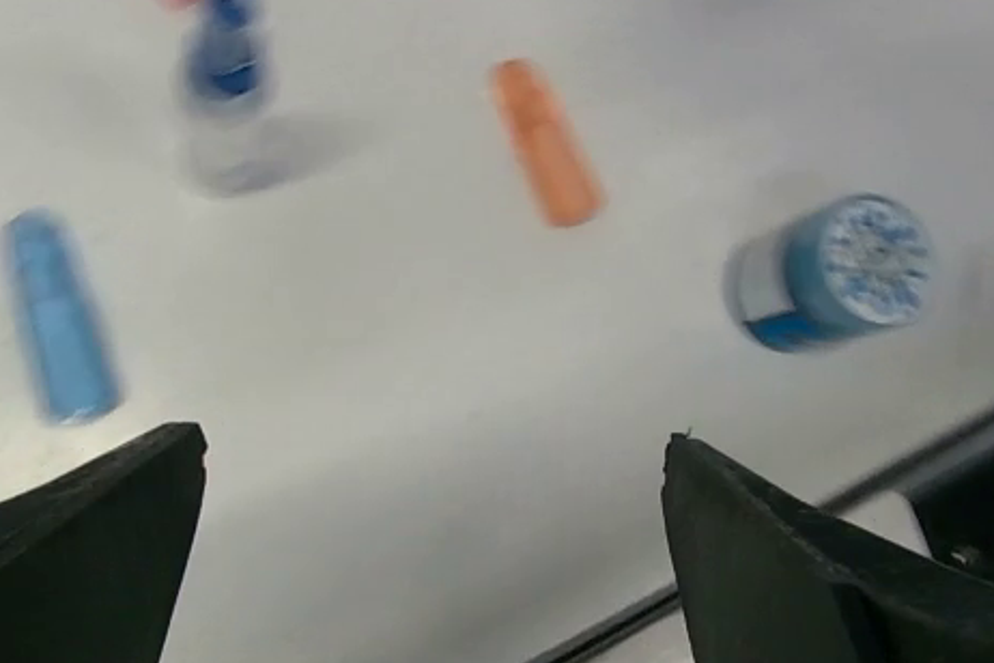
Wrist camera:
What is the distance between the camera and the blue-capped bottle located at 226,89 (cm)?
about 27.8 centimeters

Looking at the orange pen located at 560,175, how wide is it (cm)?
about 2.8 centimeters

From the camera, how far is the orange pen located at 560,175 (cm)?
about 40.3 centimeters

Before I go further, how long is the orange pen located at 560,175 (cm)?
about 8.6 centimeters

